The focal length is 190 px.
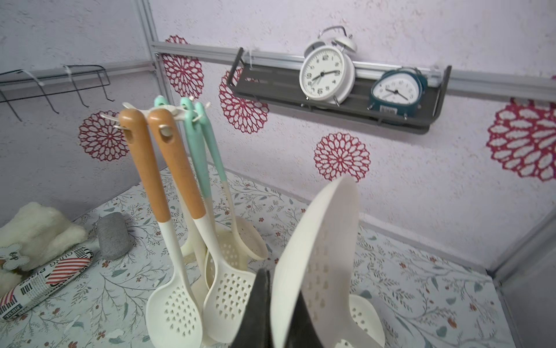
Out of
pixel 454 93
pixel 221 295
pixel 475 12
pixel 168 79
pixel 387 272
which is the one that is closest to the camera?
pixel 221 295

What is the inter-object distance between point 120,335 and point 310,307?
0.48m

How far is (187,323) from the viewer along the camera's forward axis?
0.989 ft

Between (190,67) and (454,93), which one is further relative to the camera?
(190,67)

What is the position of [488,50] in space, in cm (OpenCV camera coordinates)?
(40.4, -21.2, 36.7)

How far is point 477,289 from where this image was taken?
474 millimetres

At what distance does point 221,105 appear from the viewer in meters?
0.74

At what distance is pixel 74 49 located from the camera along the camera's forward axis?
22.38 inches

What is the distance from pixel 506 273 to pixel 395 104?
0.50 metres

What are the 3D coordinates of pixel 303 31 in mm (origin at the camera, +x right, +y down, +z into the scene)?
(70, -326, 491)

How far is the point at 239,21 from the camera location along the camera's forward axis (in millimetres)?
554

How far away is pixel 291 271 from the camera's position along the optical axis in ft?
0.24

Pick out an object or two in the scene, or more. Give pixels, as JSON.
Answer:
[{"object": "skimmer", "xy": [319, 241]}]

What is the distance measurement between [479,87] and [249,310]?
1.863ft

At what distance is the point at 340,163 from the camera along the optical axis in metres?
0.62

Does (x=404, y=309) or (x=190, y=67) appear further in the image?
(x=190, y=67)

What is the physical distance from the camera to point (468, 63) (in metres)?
0.39

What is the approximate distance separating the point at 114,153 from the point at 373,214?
3.158ft
